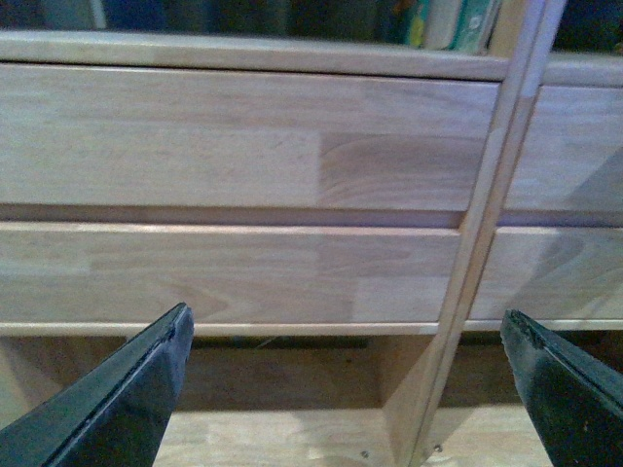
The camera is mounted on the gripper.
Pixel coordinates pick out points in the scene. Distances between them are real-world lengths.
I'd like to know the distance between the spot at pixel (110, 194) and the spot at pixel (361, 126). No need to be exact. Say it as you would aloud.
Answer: Twenty-six centimetres
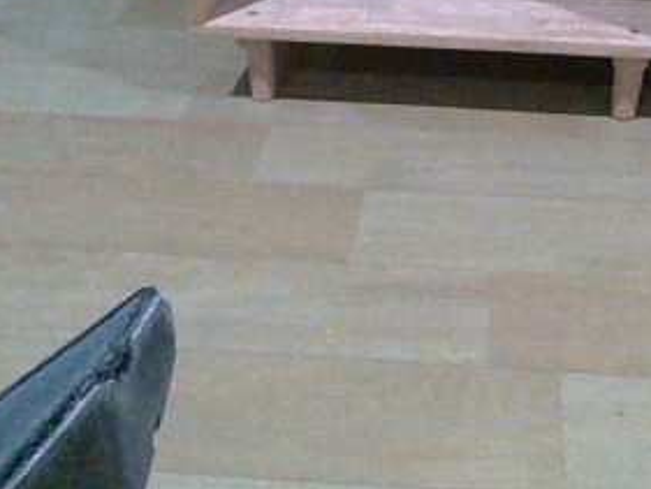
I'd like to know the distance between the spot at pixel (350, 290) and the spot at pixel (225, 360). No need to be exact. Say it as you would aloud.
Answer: Thirteen centimetres
